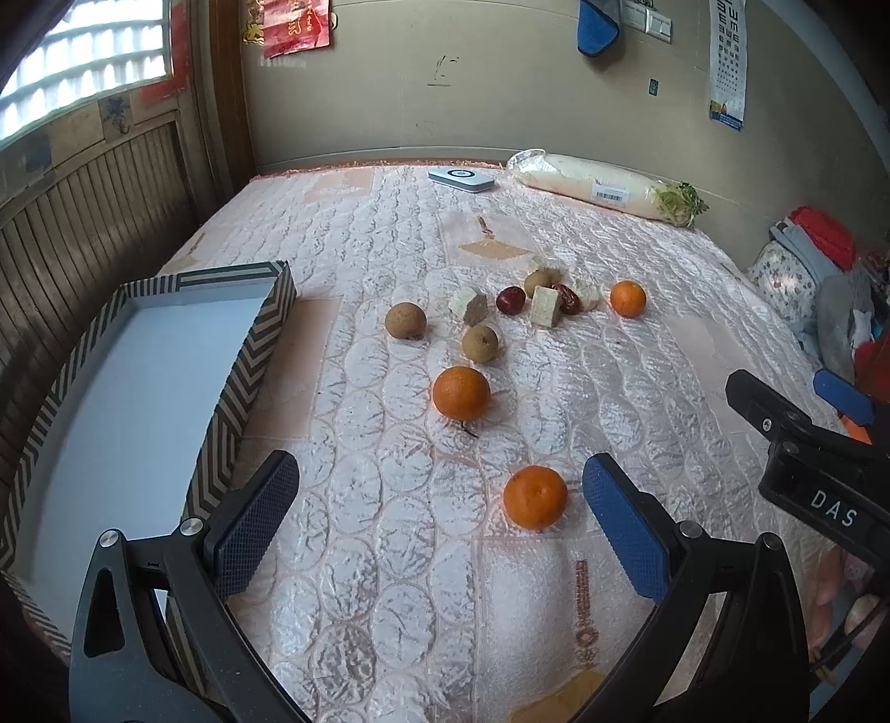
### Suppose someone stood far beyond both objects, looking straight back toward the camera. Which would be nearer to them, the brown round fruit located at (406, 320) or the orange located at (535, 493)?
The brown round fruit

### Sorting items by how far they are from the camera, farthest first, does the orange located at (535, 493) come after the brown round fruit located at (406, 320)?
Yes

